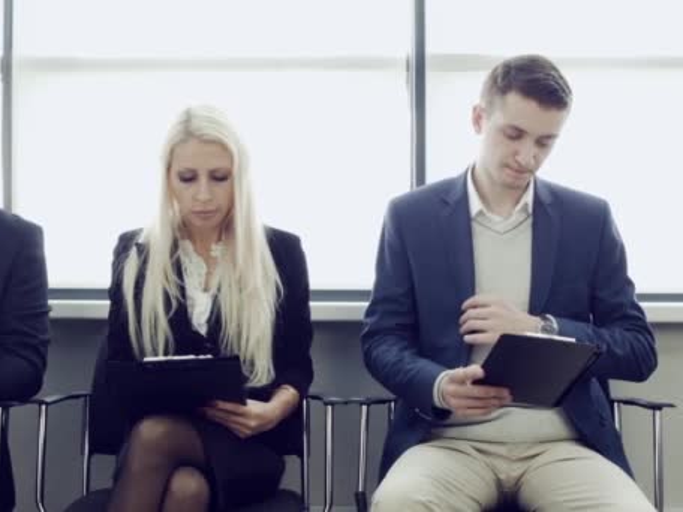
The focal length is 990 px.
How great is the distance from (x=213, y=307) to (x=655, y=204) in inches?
55.9

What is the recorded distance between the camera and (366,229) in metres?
2.97

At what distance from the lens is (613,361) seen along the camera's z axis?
86.3 inches

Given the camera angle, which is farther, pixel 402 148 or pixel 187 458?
pixel 402 148

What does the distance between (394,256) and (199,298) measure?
0.47 meters

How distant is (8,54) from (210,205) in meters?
1.04

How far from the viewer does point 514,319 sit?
212 centimetres

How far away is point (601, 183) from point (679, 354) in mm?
540

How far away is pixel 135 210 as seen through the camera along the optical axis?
2.98 metres

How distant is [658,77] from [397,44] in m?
0.78

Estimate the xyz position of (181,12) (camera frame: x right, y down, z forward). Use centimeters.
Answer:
(-49, -74, 300)

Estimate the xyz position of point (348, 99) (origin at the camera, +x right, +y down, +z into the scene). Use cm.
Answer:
(2, -47, 298)

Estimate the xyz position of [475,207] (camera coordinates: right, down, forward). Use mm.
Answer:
(312, -113, 2305)

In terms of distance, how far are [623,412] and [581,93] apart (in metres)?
0.94

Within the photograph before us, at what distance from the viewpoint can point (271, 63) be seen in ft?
9.78

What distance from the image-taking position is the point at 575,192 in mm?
2370

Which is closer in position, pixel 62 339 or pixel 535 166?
pixel 535 166

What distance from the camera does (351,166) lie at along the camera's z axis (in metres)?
2.97

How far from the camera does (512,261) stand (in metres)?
2.28

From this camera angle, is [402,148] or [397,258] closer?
[397,258]

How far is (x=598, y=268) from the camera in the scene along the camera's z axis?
2.30 metres
